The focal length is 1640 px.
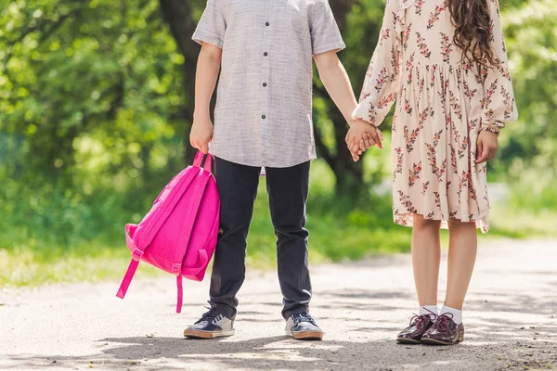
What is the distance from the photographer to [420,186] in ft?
26.5

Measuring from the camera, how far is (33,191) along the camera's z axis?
71.6 feet

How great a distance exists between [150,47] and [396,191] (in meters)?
15.6

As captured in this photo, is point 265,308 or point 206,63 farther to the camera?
point 265,308

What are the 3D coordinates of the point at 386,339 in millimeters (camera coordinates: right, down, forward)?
(545, 779, 8254)

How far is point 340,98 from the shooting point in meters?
8.38

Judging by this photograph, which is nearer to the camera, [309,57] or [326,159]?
[309,57]

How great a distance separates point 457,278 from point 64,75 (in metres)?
13.7

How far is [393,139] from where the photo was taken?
8297 mm

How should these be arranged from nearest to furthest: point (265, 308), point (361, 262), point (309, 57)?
point (309, 57) < point (265, 308) < point (361, 262)

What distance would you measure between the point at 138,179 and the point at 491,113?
734 inches

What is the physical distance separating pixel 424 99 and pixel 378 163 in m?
20.7

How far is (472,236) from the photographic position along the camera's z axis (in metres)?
8.11

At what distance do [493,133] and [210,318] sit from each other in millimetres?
1683

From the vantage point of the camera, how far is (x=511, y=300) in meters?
11.5

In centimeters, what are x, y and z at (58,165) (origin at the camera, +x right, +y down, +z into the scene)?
(-327, -30, 2431)

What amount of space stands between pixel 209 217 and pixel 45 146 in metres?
15.7

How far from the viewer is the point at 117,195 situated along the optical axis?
2362 cm

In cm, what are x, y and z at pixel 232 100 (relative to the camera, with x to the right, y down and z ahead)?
(-23, -42, 817)

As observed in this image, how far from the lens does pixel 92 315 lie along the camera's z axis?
30.9ft

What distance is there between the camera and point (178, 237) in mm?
7978

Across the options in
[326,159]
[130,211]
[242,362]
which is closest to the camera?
[242,362]

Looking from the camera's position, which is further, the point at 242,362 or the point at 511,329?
the point at 511,329
